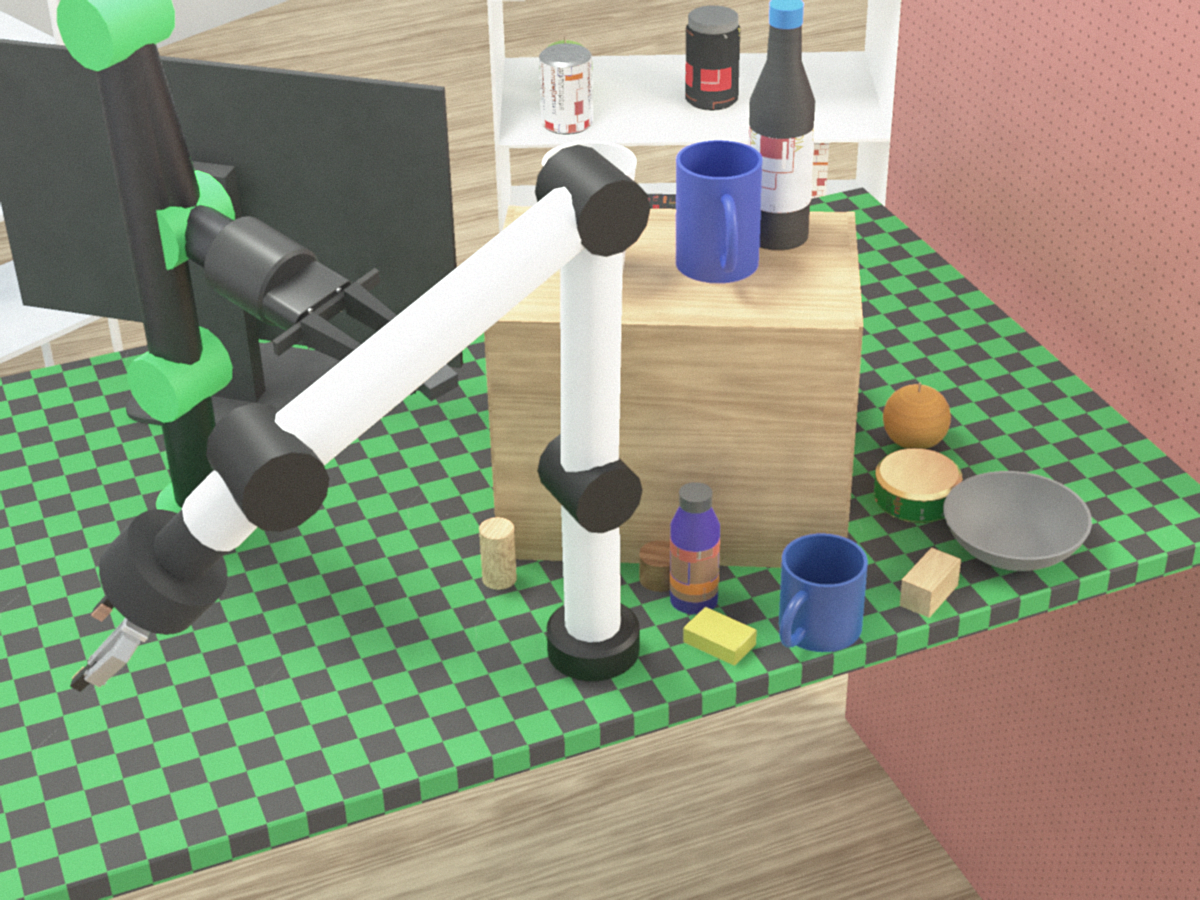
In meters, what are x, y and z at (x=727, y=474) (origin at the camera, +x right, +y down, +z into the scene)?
(0.118, 0.023, 1.812)

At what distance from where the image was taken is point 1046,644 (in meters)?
2.420

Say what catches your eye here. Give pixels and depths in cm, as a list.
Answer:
- cylinder [655, 566]: 182.8 cm
- block [930, 582]: 180.1 cm

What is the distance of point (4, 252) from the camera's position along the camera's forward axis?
14.146ft

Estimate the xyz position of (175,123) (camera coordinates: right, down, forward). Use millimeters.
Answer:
(-367, -283, 1691)

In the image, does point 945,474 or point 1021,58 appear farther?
point 1021,58

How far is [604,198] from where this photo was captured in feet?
4.826

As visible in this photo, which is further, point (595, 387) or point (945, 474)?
point (945, 474)

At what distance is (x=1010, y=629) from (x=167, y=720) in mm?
1197

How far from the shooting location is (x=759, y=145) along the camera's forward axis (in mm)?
1771

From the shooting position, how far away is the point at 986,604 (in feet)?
5.979

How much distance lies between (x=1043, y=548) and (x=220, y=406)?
0.871 meters

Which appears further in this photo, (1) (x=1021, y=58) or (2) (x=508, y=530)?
(1) (x=1021, y=58)

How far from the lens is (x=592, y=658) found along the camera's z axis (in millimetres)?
1723

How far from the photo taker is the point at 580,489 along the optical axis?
162.0 cm

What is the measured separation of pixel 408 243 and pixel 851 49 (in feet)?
11.090

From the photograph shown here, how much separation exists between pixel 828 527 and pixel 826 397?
148 mm

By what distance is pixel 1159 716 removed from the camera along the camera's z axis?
2.219 metres
